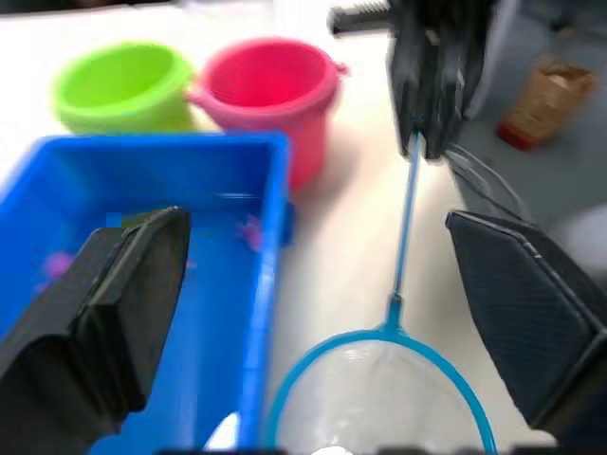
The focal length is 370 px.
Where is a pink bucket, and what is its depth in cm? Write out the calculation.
Location: (272, 82)
Endpoints: (228, 50), (325, 136)
Size in the image = √((325 - 228)² + (136 - 50)²) = 130 px
True size ≈ 10.9 cm
Distance from the camera = focal length · true size / size in the image = 370 · 10.9 / 130 = 31.0 cm
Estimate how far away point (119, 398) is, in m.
0.07
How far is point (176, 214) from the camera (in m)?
0.09
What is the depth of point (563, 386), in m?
0.06
